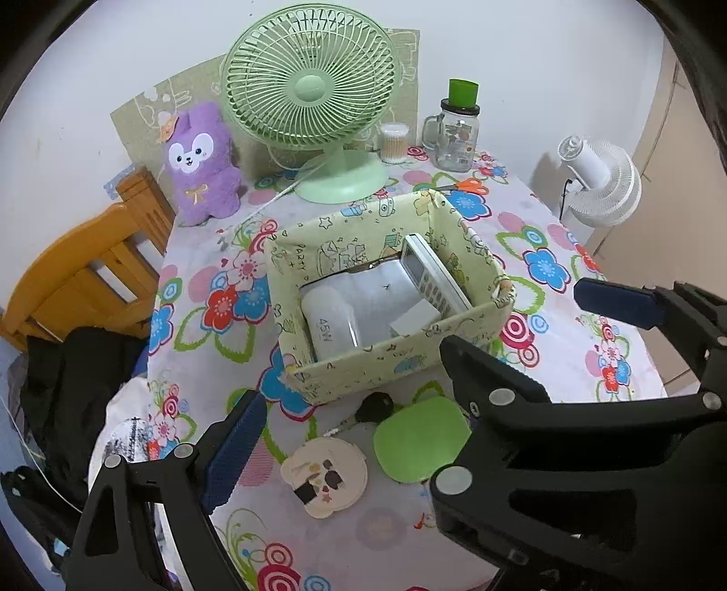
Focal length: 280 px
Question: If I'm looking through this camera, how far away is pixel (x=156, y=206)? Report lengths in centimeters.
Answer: 41.3 cm

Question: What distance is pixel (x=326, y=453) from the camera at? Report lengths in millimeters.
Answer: 244 mm

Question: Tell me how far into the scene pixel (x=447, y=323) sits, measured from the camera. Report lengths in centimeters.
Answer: 20.4 cm

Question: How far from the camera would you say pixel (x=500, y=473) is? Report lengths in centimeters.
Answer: 4.6 cm

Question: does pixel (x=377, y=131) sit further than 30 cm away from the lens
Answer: Yes

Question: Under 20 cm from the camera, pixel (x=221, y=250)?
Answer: No

